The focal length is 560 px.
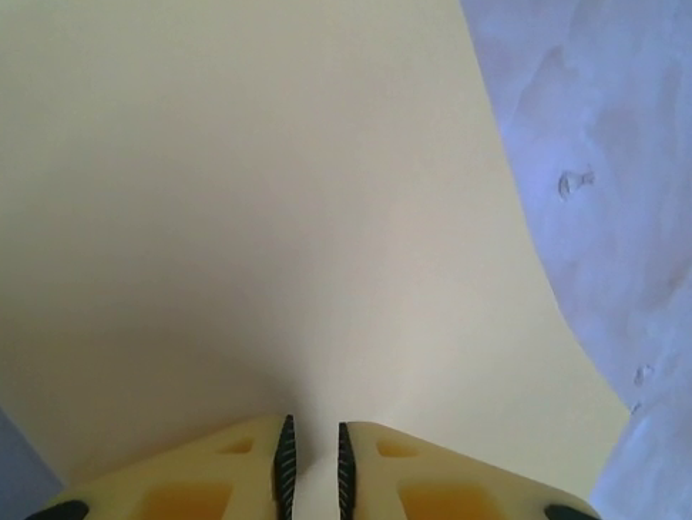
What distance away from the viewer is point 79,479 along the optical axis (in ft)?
0.249

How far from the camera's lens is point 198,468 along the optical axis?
73mm

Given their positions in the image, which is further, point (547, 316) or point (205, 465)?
point (547, 316)

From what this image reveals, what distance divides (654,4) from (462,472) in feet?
0.425

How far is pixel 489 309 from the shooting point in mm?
122

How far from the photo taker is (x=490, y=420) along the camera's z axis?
129 mm

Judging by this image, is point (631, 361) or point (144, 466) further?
point (631, 361)

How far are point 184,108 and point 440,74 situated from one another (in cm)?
5.0

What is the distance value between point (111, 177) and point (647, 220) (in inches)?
5.55

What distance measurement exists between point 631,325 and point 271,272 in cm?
11.7

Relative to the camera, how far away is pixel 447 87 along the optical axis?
0.105 m

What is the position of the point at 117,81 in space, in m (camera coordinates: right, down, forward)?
(-0.030, -0.023, 0.070)

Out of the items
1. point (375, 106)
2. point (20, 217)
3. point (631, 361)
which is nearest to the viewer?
point (20, 217)

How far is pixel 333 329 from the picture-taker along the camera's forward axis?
3.86 inches

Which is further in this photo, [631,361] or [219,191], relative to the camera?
[631,361]

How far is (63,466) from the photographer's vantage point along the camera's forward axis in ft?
0.244

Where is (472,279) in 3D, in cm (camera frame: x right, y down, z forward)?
(2.6, 0.4, 11.8)

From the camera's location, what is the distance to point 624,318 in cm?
15.7

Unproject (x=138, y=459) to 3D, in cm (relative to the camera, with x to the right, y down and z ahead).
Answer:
(-3.0, 2.9, 8.1)

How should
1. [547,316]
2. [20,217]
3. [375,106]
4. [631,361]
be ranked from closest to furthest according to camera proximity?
[20,217] → [375,106] → [547,316] → [631,361]

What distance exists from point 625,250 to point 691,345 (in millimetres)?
58

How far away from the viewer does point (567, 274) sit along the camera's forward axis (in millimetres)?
138
